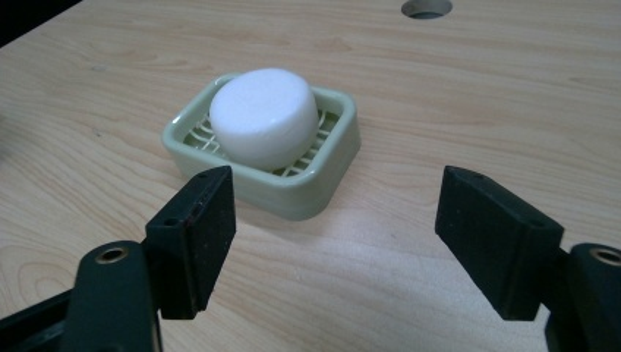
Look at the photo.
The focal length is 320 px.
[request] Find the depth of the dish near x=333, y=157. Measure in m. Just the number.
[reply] 0.185
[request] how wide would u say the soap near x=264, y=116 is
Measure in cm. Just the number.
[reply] 6.1
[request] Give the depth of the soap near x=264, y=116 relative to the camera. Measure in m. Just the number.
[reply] 0.180
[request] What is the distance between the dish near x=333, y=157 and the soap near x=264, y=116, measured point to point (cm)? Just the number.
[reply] 4.6
